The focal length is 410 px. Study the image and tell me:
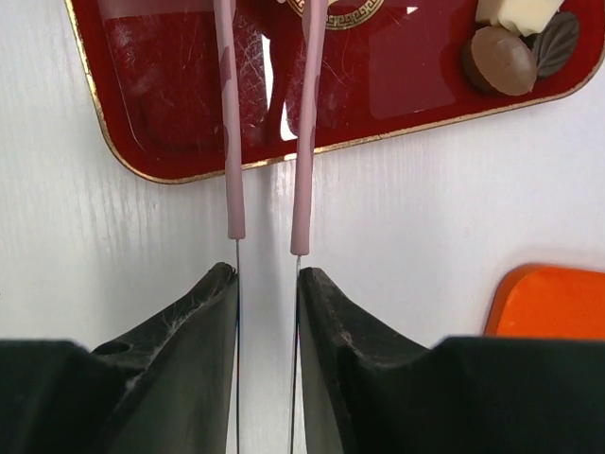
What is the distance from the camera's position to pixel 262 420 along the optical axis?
0.741 ft

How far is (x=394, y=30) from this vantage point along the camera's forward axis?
7.91 inches

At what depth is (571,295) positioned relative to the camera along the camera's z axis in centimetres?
24.2

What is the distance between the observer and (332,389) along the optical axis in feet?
0.226

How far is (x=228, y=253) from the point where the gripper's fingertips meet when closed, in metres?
0.064

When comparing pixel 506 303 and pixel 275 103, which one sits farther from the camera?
pixel 506 303

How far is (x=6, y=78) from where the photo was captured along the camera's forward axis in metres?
0.176

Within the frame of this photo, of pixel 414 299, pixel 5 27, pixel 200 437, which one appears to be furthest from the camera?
pixel 414 299

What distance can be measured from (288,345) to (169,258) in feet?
0.259

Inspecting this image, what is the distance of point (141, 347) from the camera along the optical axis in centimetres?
7.2

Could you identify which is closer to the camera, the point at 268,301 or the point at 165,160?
the point at 165,160

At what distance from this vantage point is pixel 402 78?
0.674 feet

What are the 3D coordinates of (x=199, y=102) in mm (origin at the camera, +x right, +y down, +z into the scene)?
(-49, -59, 191)

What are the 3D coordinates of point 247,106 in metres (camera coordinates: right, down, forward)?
(-0.027, -0.058, 0.195)

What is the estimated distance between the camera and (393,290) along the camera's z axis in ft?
0.741

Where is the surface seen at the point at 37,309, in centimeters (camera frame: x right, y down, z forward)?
(-13.4, 4.2, 19.6)

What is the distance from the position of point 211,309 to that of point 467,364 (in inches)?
2.89

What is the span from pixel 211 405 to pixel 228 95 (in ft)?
0.323

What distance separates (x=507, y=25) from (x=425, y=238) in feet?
0.354

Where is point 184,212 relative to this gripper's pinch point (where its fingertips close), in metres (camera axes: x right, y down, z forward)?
(-0.046, -0.025, 0.051)

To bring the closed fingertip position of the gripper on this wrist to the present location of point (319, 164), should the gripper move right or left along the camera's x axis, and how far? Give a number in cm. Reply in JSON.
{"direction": "right", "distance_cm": 2.1}

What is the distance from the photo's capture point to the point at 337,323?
0.090m

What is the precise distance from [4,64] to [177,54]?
0.079 meters

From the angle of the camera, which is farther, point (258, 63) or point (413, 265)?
point (413, 265)

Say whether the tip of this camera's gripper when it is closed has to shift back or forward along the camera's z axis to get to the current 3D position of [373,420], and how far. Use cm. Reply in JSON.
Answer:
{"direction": "back", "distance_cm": 9.5}

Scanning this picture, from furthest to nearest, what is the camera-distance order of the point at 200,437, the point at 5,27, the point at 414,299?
the point at 414,299, the point at 5,27, the point at 200,437

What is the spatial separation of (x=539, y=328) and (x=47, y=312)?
0.268 m
